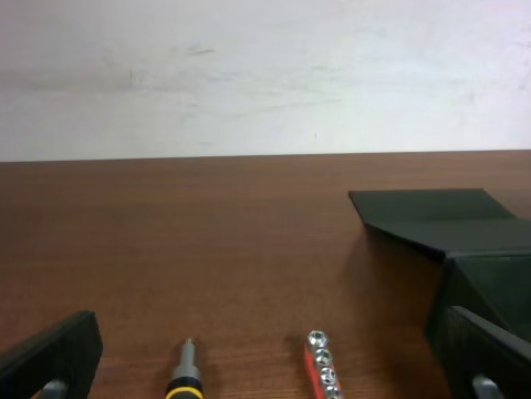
Question: Need to align with the screwdriver: what's my horizontal and vertical correction (cm)? Tell me briefly.
Answer: 5.9 cm left and 14.3 cm down, roughly.

Question: If the hand keeps moving straight where it points, how far until the fingertips are level with the screwdriver (cm)? Tell me briefly.
Answer: Close to 9.2 cm.

